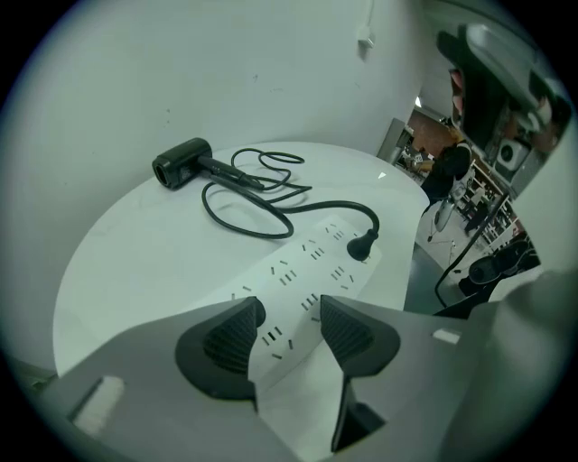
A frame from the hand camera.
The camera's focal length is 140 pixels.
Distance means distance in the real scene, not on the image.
[request] what is distance between the spot at pixel (315, 283) and the spot at pixel (352, 161)
Round it.
[reply] approx. 47 cm
[request] How far into the scene is the strip at pixel (302, 263), counting from the camera? Round it.
[reply] approx. 14 cm
[request] If I'm looking through this camera, how far away is the spot at pixel (326, 279)? Round it.
[reply] approx. 14 cm
[request] Length of the straight line joining the spot at pixel (164, 214) and the strip at pixel (302, 263)? Round it.
[reply] approx. 23 cm
[request] How far does the spot at pixel (374, 272) lie from the point of view of this shot? Round it.
[reply] approx. 16 cm
[request] Which is farther away in this picture, the spot at pixel (315, 283) or the spot at pixel (323, 187)?
[reply] the spot at pixel (323, 187)
[request] Please tell me the depth of the spot at pixel (352, 161) as seen from the camera. Round it.
[reply] approx. 43 cm
